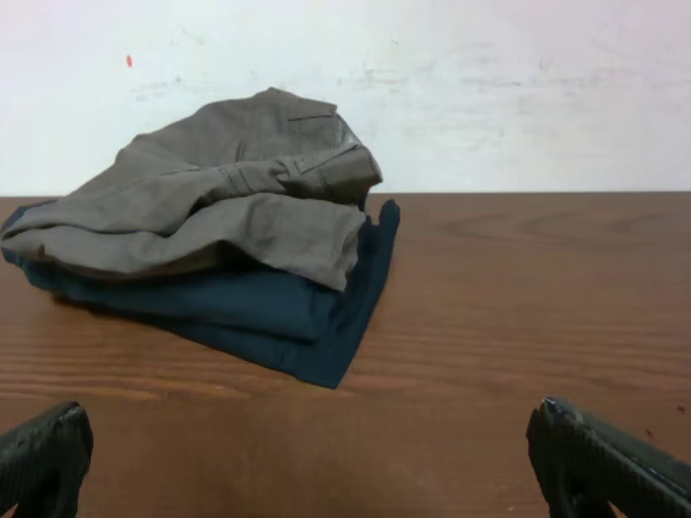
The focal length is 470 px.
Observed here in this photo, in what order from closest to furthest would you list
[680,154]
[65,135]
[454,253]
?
[454,253] → [65,135] → [680,154]

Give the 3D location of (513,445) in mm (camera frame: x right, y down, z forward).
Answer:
(104, 116, 297)

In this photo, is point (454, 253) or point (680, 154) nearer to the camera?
point (454, 253)

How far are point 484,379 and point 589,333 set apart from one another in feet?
0.373

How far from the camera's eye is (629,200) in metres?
0.637

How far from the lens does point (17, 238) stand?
29.6 cm

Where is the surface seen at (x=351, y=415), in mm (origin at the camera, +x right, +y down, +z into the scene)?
(4, 104, 312)

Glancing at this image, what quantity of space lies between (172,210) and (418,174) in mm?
399

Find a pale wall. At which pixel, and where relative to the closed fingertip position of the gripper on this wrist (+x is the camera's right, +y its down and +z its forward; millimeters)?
(495, 87), offset (188, -241, 481)

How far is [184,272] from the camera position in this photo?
308mm

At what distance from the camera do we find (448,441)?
29.8 centimetres

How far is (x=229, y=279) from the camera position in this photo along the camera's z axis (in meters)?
0.319

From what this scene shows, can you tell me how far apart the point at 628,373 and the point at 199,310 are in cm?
31.7

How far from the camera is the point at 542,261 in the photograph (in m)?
0.496

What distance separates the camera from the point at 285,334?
0.322 metres

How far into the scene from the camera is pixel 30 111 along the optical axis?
0.537 meters

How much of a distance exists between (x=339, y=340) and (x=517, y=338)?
0.147 meters

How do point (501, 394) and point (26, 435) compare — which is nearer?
point (26, 435)
